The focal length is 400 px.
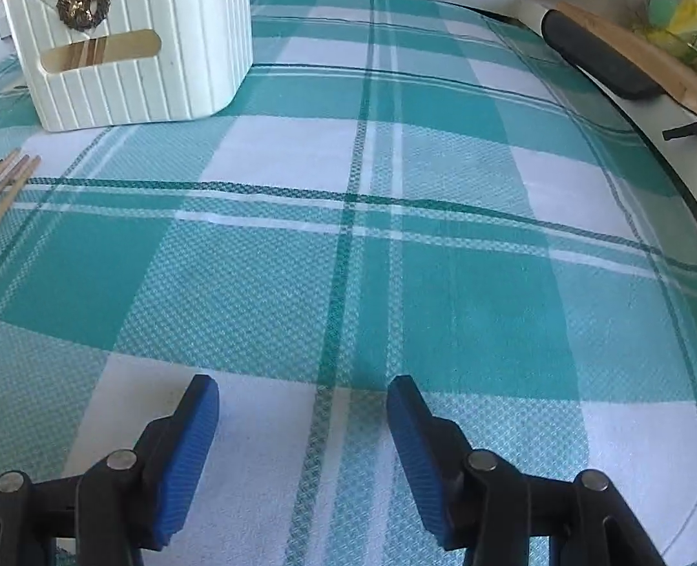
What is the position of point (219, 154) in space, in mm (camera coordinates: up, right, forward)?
(72, -71, 205)

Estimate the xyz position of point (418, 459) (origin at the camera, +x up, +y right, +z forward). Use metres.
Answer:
(-0.042, 0.018, 0.087)

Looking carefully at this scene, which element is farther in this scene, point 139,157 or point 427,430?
point 139,157

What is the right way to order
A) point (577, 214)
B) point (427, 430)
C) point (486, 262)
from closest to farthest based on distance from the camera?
point (427, 430), point (486, 262), point (577, 214)

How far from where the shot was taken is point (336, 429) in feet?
0.392

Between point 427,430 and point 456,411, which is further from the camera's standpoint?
point 456,411

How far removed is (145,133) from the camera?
218 mm

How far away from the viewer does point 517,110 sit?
0.906 feet

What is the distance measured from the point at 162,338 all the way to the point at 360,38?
0.360 meters

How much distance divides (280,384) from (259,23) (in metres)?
0.423

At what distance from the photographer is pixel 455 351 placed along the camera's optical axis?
0.461 feet

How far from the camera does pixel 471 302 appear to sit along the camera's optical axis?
155mm

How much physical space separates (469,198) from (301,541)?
0.564 ft

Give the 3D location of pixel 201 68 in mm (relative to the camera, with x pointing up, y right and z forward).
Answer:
(130, -86, 203)

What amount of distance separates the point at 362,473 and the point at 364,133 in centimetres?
18.8

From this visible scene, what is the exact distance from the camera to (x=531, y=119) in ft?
0.880

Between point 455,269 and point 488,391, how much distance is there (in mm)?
55

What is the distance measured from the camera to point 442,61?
0.329m

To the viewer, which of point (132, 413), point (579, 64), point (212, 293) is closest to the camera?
point (132, 413)

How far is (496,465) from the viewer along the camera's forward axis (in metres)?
0.075

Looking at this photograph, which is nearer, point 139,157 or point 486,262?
point 486,262

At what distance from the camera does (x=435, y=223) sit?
7.19 inches

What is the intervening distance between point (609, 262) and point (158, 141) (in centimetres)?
26.7
